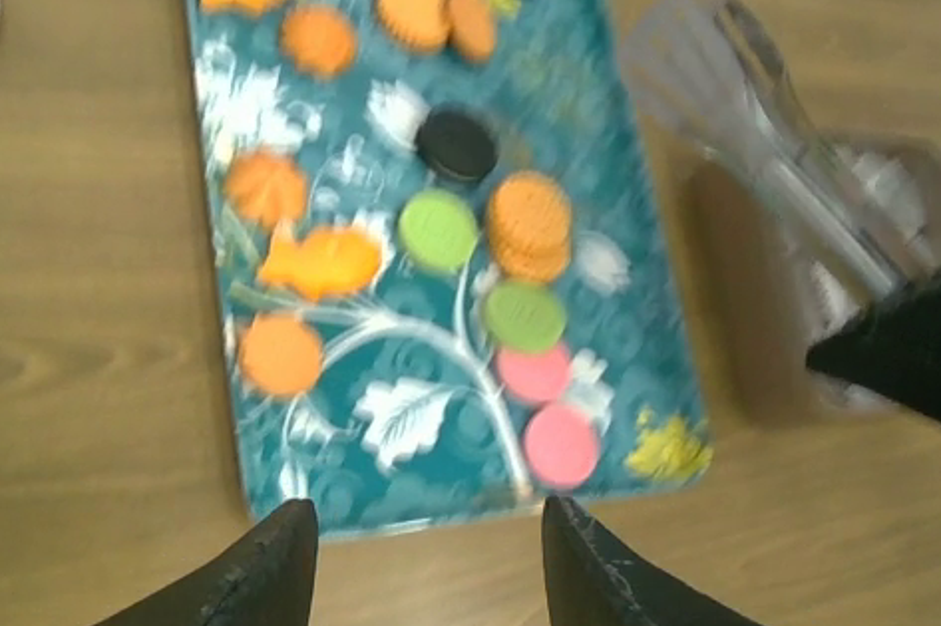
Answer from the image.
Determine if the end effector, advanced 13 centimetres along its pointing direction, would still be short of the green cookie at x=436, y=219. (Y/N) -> Y
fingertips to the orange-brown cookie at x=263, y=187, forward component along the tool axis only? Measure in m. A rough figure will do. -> I'd say 0.25 metres.
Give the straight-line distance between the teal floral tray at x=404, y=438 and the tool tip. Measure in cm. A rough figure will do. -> Around 24 centimetres, I'd say.
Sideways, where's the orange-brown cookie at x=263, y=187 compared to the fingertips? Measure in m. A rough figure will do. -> Approximately 0.08 metres to the left.
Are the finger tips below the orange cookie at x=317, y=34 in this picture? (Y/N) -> Y.
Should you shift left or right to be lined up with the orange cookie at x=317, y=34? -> For the orange cookie at x=317, y=34, it's left.
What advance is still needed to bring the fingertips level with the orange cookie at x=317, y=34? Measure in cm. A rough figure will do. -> It's 34 centimetres.
